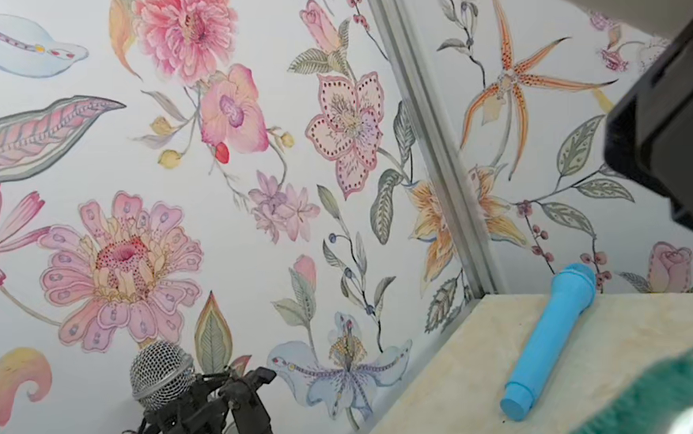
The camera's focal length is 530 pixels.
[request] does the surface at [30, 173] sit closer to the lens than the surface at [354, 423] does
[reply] Yes
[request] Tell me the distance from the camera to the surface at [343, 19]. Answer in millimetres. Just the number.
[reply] 733
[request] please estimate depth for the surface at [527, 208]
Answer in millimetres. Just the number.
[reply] 783
